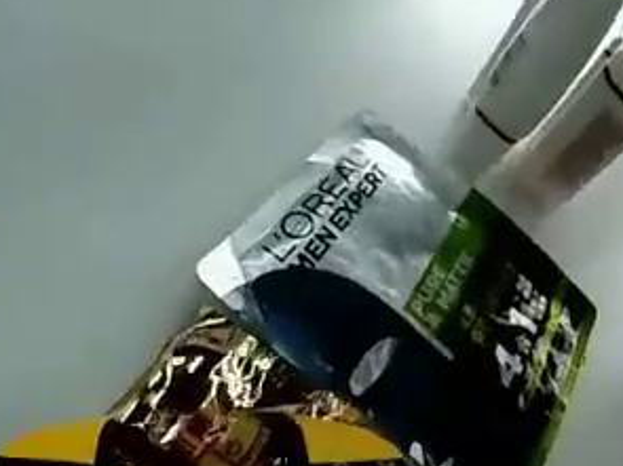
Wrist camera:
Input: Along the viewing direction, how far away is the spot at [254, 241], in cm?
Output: 15.8 centimeters.
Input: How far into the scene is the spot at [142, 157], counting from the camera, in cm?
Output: 16.1 centimeters.
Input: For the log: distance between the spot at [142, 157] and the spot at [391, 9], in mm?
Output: 205 millimeters.
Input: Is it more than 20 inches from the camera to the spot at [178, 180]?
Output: No.
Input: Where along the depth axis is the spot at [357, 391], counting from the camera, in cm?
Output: 14.2 centimeters.
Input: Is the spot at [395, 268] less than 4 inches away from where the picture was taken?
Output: No.
